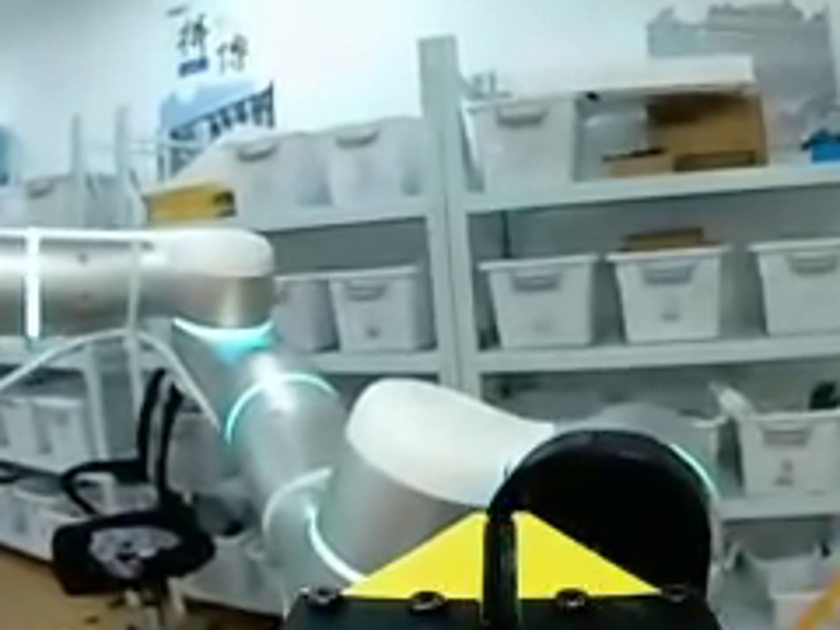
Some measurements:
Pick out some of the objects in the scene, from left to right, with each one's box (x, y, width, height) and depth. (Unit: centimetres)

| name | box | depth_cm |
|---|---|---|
| white storage bin | [224, 133, 102, 87] | 211.3 |
| white storage bin | [273, 276, 63, 78] | 208.1 |
| white storage bin | [322, 116, 102, 90] | 203.0 |
| white storage bin | [326, 266, 104, 88] | 199.7 |
| white storage bin | [469, 94, 109, 92] | 188.6 |
| white storage bin | [480, 256, 118, 90] | 187.4 |
| white storage bin | [609, 245, 115, 98] | 178.5 |

